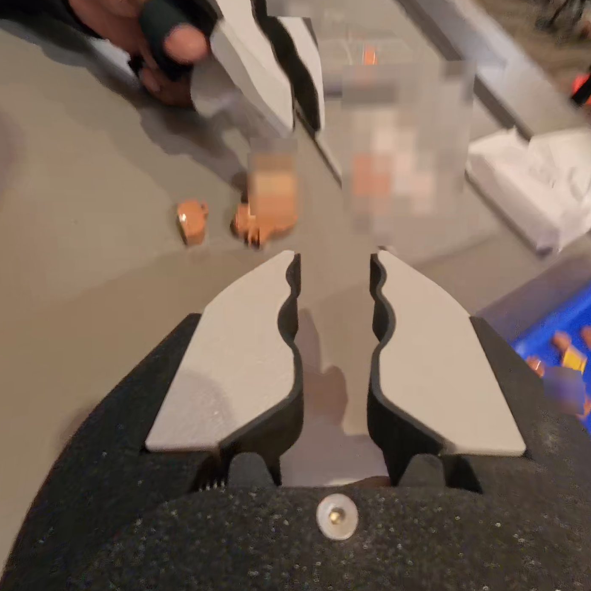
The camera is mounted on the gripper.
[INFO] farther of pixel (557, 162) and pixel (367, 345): Pixel (557, 162)
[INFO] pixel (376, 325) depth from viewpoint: 10.7 cm
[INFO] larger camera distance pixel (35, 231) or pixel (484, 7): Pixel (484, 7)
